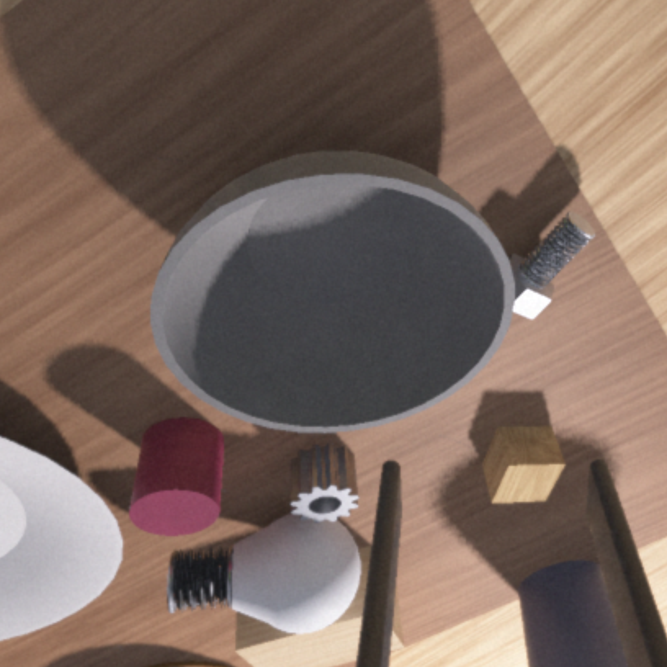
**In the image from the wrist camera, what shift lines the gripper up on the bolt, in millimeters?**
right by 23 mm; up by 18 mm

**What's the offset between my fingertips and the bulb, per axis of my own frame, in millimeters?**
left by 81 mm; down by 125 mm; forward by 102 mm

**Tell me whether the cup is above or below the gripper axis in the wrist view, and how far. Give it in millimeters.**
down by 219 mm

